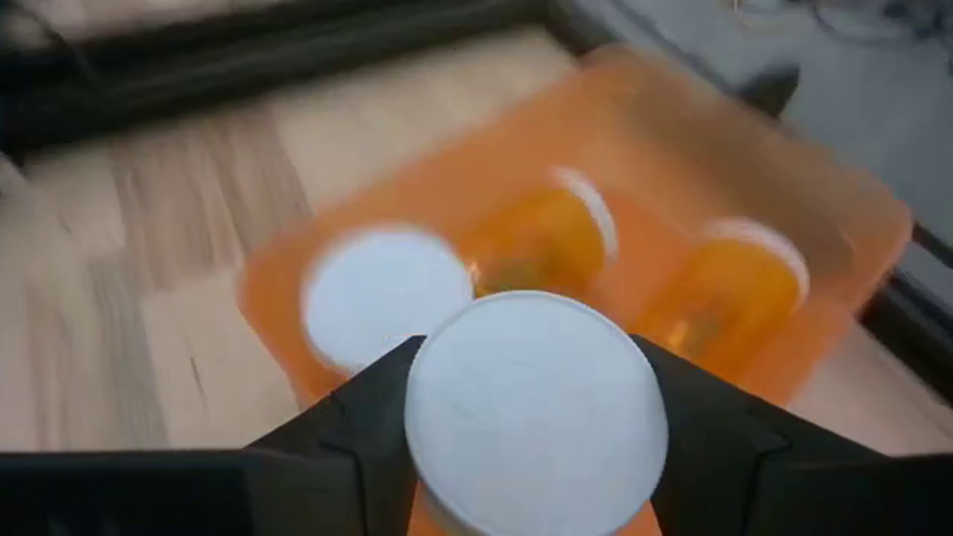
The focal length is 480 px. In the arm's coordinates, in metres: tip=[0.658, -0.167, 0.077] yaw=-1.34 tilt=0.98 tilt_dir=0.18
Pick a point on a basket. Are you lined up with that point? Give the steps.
Basket: pixel (806, 194)
Spot straight below the gripper: (525, 351)
Offset right in the image ≈ 0.168 m
Offset up in the image ≈ 0.130 m
Image right, in the arm's axes = (cos(yaw), sin(yaw)) = (cos(-1.34), sin(-1.34)) = (0.229, -0.973)
Image up, in the arm's axes = (-sin(yaw), cos(yaw)) = (0.973, 0.229)
Move = offset right × image right + offset up × image up = 0.168 × (0.229, -0.973) + 0.130 × (0.973, 0.229) = (0.165, -0.134) m
Goal = tip + move = (0.658, -0.167) + (0.165, -0.134) = (0.823, -0.301) m
Length of the move = √(0.165² + (-0.134)²) = 0.213 m
Lined up (within 0.02 m)? 0.213 ≥ 0.02, so no
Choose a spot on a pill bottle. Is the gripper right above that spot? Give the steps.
Pill bottle: pixel (538, 410)
Spot straight below the gripper: (525, 351)
Offset right in the image ≈ -0.002 m
Offset up in the image ≈ -0.021 m
Image right, in the arm's axes = (cos(yaw), sin(yaw)) = (cos(-1.34), sin(-1.34)) = (0.229, -0.973)
Image up, in the arm's axes = (-sin(yaw), cos(yaw)) = (0.973, 0.229)
Move = offset right × image right + offset up × image up = -0.002 × (0.229, -0.973) + (-0.021) × (0.973, 0.229) = (-0.021, -0.003) m
Goal = tip + move = (0.658, -0.167) + (-0.021, -0.003) = (0.637, -0.170) m
Length of the move = √((-0.021)² + (-0.003)²) = 0.021 m
Lined up (within 0.02 m)? 0.021 ≥ 0.02, so no
